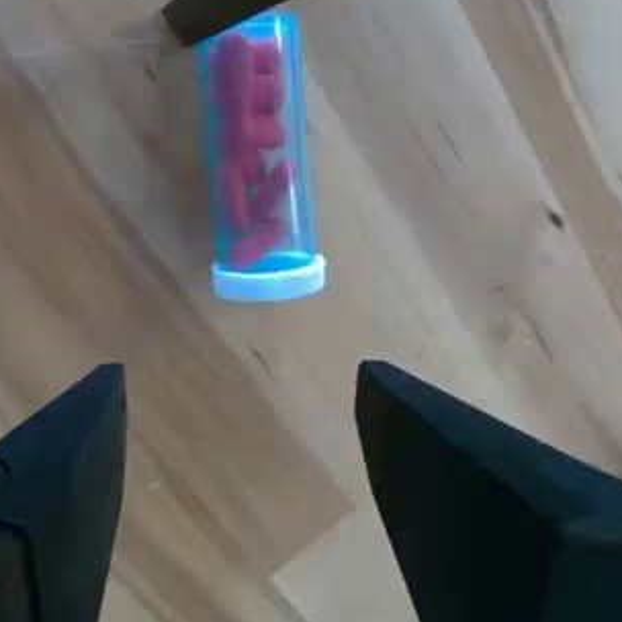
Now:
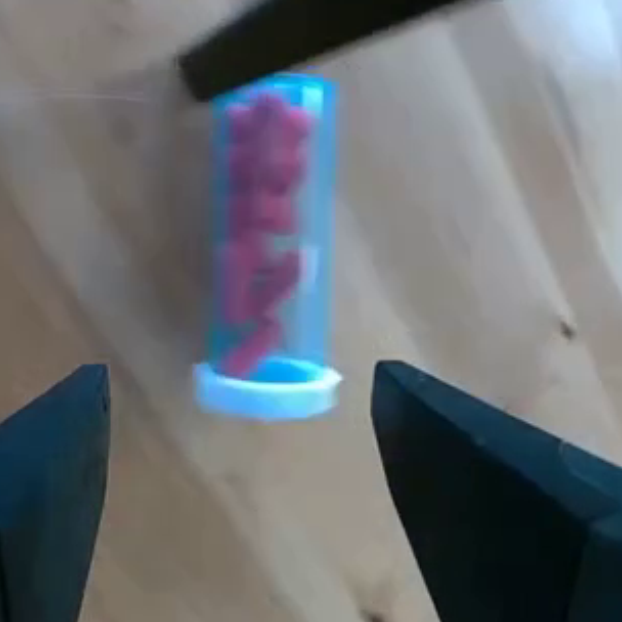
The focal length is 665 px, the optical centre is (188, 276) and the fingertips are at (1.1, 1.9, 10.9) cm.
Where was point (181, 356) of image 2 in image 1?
[206, 255]
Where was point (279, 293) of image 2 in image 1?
[273, 197]
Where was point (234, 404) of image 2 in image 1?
[247, 292]
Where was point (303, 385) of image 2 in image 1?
[301, 270]
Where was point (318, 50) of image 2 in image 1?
out of view
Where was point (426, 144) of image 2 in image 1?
[411, 48]
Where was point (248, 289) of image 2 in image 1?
[246, 197]
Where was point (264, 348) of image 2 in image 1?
[267, 242]
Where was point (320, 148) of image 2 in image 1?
[293, 73]
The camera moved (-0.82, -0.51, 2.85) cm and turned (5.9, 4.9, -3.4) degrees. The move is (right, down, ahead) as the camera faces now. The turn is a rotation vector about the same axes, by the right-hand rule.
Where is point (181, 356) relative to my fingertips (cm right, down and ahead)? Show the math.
Match in image 1: (206, 255)
Lens distortion: small
With the camera's turn undone = (206, 255) rotated by (-5.9, -4.9, 3.4) degrees = (148, 323)
Shift in x = 148 - 181 = -33 px
Pixels from centre = 148 - 188 = -40 px
Depth = (focal length * move right - pixels from centre * move ahead) / shift = (665 * (-0.82) - (-40) * 2.85) / (-33) = (-545.3 - (-114)) / (-33) = -431.3 / (-33) = 13.1 cm
Right of the camera = (x - centre x) * depth / focal length = (181 - 188) * 13.1 / 665 = -0.1 cm
Down from the camera = (y - centre y) * depth / focal length = (356 - 276) * 13.1 / 665 = 1.6 cm
From the fingertips = (right, down, depth) - fingertips = (-0.1, 1.6, 13.1) - (1.1, 1.9, 10.9) = (-1.2, -0.3, 2.2) cm
Between the fingers? no
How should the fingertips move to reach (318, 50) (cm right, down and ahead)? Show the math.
Match in image 1: out of view, so can't triangulate
Depth by eye ~ 9.0 cm
Right of the camera = (x - centre x) * depth / focal length = (318 - 188) * 9.0 / 665 = 1.8 cm
Down from the camera = (y - centre y) * depth / focal length = (50 - 276) * 9.0 / 665 = -3.1 cm
From the fingertips = (right, down, depth) - fingertips = (1.8, -3.1, 9.0) - (1.1, 1.9, 10.9) = (0.7, -5.0, -1.9) cm
Between the fingers? no
